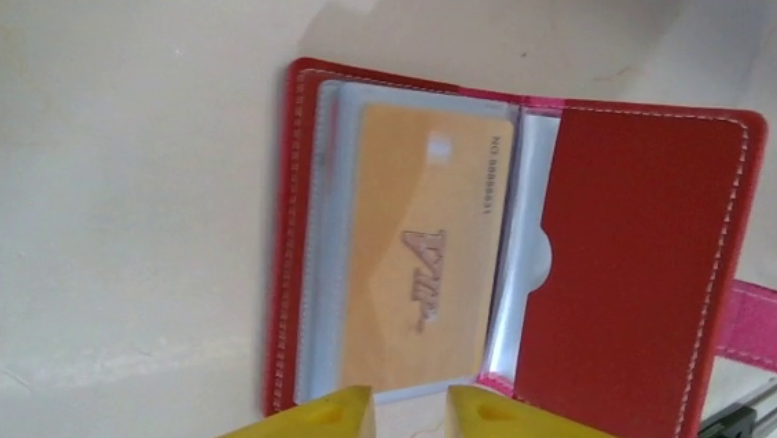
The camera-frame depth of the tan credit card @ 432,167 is 16 cm.
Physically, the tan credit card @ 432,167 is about 9 cm in length.
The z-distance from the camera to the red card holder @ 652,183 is 15 cm.
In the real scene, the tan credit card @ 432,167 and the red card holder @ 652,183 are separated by 6 cm, point to point.
